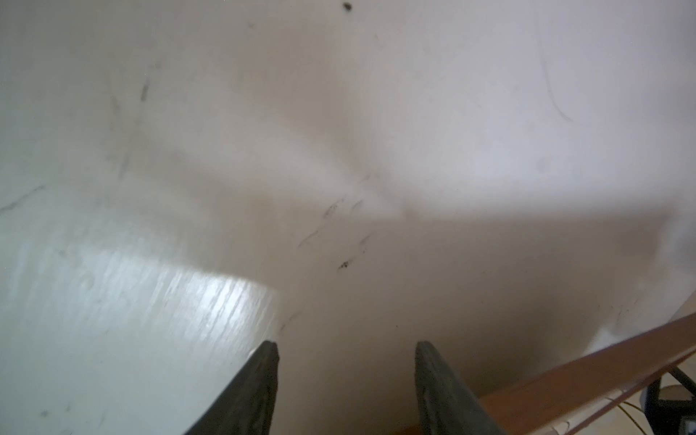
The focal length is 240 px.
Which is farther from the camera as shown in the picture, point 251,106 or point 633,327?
point 633,327

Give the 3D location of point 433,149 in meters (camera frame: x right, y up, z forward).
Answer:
(0.040, 0.030, 0.114)

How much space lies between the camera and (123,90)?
0.220ft

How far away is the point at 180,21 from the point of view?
6.6 cm

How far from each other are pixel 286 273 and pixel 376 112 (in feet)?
0.246

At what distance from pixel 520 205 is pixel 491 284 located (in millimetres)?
58

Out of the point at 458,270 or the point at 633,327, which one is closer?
the point at 458,270

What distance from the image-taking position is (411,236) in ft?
0.427

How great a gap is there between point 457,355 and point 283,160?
0.671 ft

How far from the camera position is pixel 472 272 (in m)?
0.164

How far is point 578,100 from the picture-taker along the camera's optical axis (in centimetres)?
14.0

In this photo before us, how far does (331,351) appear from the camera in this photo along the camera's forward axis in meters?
0.140

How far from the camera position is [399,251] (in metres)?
0.131

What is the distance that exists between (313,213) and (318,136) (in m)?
0.030

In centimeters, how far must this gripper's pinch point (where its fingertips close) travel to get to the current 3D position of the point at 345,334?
4.6

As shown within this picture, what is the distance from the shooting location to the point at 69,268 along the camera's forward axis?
0.254 ft

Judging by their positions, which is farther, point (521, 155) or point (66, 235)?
point (521, 155)

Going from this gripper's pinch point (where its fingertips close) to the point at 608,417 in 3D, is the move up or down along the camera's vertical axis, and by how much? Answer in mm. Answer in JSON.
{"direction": "down", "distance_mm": 387}

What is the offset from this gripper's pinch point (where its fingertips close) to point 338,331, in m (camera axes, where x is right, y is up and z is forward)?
(-0.004, -0.009, 0.042)

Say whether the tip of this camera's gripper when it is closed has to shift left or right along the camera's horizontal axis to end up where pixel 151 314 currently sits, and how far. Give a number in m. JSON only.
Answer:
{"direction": "left", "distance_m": 0.075}

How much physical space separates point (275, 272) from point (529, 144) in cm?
15.2

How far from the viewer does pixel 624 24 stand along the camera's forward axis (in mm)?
131

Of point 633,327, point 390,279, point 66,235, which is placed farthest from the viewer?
point 633,327

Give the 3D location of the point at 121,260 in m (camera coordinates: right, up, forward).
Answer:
(-0.077, -0.014, 0.082)

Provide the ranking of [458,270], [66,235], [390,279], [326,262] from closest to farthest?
[66,235], [326,262], [390,279], [458,270]

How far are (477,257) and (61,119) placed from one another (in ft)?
0.637

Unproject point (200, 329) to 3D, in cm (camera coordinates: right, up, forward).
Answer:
(-6.3, -4.5, 10.3)
